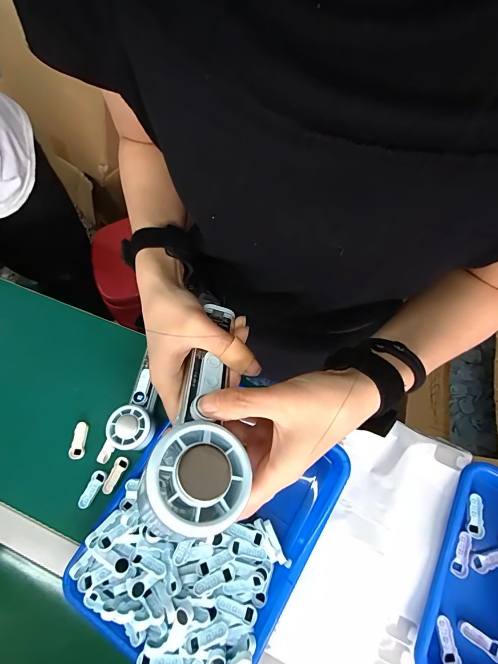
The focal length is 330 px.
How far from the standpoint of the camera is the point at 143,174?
296 millimetres

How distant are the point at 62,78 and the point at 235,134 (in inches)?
41.23

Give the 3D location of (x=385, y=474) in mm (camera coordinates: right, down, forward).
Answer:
(187, 195, 452)

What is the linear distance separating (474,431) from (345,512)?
0.642m

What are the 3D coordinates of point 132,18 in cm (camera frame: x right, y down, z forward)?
(-5.5, -14.7, 15.4)

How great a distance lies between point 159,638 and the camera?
0.379 m

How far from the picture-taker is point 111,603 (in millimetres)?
391

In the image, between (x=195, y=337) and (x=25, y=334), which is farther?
(x=25, y=334)

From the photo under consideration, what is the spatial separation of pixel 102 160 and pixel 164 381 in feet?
3.550

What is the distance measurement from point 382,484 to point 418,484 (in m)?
0.046

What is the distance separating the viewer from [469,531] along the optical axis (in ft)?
1.370

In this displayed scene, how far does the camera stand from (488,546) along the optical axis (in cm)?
41.7

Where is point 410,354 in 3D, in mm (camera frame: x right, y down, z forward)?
(116, 16, 235)

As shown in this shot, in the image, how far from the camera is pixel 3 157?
0.655m

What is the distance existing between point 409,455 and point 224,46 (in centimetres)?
48.7

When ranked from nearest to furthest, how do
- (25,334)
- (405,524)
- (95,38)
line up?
1. (95,38)
2. (405,524)
3. (25,334)

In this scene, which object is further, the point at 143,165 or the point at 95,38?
the point at 143,165

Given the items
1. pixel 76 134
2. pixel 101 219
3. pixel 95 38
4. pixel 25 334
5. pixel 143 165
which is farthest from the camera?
pixel 101 219

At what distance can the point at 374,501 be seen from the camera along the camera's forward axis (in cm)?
44.1

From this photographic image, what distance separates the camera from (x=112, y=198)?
1.180 metres

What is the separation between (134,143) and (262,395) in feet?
0.877

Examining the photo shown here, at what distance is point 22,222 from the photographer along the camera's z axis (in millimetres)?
759
